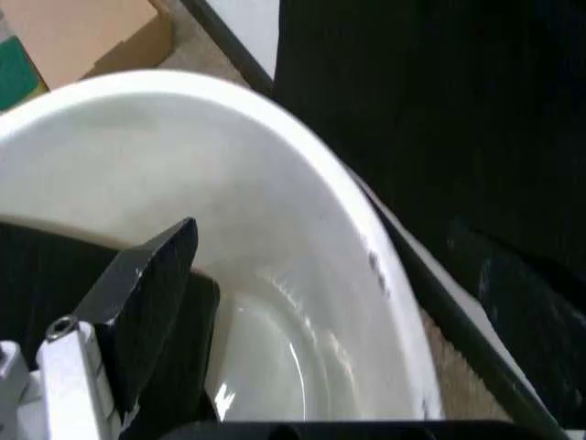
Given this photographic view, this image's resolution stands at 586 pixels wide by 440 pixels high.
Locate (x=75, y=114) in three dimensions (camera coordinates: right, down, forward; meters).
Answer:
(-0.106, -0.040, 0.145)

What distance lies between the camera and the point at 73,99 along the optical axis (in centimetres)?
14.3

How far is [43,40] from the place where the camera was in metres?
0.442

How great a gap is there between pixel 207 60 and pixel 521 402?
1.858 feet

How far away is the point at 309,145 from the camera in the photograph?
0.136 m

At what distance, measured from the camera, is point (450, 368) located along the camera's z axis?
0.356 meters

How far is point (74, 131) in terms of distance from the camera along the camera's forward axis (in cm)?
15.1

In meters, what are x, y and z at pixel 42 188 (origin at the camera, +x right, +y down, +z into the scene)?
(-0.137, -0.014, 0.163)

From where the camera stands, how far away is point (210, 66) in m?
0.514

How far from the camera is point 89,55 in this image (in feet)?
1.423

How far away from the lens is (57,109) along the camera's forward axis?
0.142m

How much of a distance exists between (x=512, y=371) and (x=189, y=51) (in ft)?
1.893

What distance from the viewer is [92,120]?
0.151m

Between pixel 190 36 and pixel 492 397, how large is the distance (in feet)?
2.001

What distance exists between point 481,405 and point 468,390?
1.7cm

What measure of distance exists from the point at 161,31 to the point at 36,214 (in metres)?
0.397

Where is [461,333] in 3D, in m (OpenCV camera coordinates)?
(0.199, 0.096, 0.345)
